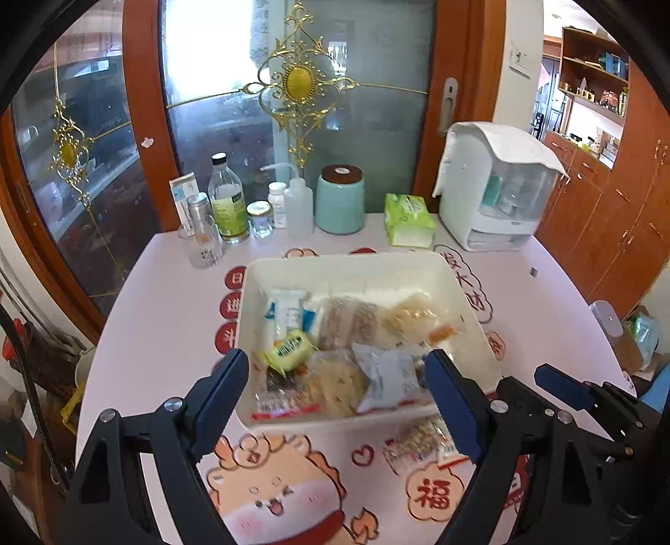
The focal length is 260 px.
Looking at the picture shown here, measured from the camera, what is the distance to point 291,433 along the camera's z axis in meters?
0.280

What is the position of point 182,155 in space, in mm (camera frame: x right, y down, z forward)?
(-355, -303, 476)

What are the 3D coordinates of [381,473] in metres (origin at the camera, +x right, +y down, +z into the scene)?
(0.060, 0.235, 0.254)

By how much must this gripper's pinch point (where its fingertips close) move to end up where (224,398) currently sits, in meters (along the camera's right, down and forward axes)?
(-0.041, 0.008, -0.046)

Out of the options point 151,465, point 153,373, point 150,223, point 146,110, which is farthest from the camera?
point 150,223

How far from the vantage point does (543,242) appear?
5.290ft

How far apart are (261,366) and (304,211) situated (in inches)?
13.33

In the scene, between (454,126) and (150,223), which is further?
(150,223)

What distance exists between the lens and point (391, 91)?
45.2cm

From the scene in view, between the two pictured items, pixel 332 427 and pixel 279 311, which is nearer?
pixel 332 427

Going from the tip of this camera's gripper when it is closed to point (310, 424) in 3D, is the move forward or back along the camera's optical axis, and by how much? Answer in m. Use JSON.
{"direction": "forward", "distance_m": 0.093}

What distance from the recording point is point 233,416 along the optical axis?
29.9 centimetres

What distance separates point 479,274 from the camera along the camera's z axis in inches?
19.76

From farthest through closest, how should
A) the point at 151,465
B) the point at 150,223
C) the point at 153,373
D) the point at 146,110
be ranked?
the point at 150,223 → the point at 146,110 → the point at 153,373 → the point at 151,465

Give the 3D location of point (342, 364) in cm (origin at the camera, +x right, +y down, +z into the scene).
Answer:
(1.2, 10.2, 31.6)

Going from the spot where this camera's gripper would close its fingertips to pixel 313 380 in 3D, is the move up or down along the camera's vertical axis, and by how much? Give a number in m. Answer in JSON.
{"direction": "down", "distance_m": 0.087}

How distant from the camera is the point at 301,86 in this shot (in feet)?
1.384

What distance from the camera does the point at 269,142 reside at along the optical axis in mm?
507

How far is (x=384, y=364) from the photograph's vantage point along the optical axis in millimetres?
286

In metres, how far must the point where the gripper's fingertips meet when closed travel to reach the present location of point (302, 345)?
0.213

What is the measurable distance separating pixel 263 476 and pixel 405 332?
0.285 metres

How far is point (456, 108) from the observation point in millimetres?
470

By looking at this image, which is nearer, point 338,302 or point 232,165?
point 338,302

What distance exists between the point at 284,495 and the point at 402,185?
0.713m

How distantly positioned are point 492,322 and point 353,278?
0.280m

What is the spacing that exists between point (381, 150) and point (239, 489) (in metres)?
0.713

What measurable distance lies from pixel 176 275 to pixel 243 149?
12.47 inches
